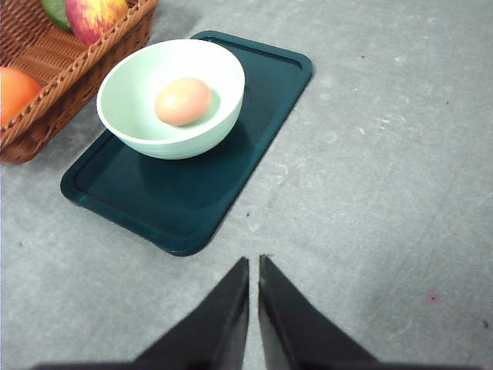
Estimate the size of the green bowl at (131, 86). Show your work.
True span ~ 12.9 cm
Edges: (98, 91), (241, 105)
Span in the image = sqrt((241 - 98)**2 + (105 - 91)**2) = 144 px
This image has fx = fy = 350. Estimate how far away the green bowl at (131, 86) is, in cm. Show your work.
Distance = focal length * true span / span in the image = 350 * 12.9 / 144 = 31.4 cm
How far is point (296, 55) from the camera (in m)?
0.404
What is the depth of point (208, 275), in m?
0.284
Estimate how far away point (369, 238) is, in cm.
29.1
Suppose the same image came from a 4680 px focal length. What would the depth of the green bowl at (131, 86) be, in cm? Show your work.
Distance = focal length * true span / span in the image = 4680 * 12.9 / 144 = 419.2 cm
